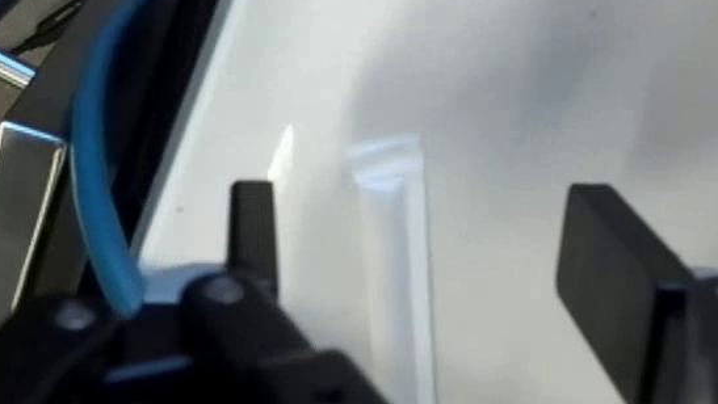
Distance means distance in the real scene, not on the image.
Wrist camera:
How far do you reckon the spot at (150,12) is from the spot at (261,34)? 6.8 in
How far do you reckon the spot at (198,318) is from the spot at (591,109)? 4.3 in
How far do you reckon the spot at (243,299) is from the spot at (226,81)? 3.0 in
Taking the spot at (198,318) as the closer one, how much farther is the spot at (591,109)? 3.2 in
